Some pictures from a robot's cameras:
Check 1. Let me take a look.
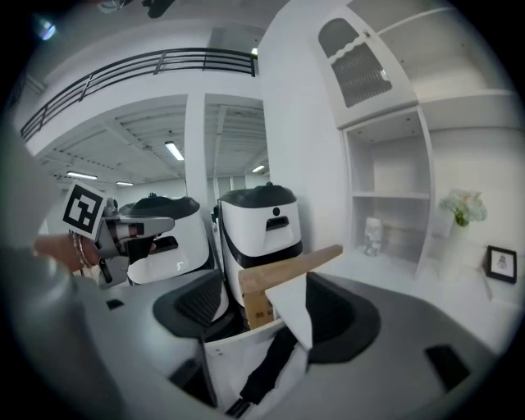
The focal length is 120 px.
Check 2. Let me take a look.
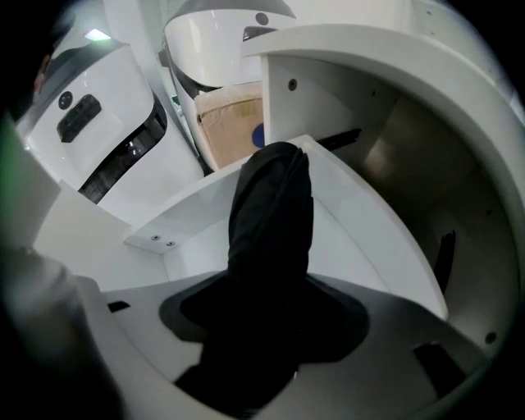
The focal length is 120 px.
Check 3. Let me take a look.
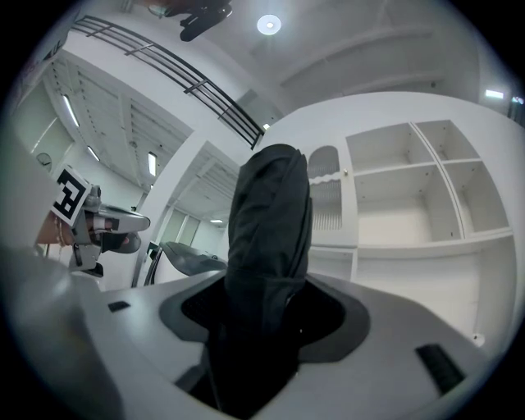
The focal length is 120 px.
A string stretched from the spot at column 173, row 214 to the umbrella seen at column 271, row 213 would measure 6.442 m.
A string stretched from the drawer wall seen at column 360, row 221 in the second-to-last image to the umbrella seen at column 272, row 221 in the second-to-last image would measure 0.121 m.
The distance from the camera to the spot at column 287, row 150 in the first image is 1.110 m.
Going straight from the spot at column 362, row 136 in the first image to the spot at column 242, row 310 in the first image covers 1.181 m.
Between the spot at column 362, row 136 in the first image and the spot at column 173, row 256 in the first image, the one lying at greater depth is the spot at column 173, row 256 in the first image.
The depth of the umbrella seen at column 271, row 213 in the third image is 0.087 m.
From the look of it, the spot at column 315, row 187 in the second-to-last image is 0.178 m from the camera.
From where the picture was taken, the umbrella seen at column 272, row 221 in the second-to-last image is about 0.086 m away.
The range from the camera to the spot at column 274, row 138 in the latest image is 1.935 m.
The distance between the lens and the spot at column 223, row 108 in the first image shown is 1.496 m.
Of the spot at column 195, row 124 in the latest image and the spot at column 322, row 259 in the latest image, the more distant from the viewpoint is the spot at column 195, row 124 in the latest image.
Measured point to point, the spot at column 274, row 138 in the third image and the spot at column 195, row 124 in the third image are 1.249 m apart.
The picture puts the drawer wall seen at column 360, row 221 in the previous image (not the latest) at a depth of 0.129 m.
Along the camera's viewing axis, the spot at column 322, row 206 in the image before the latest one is 0.183 m out.
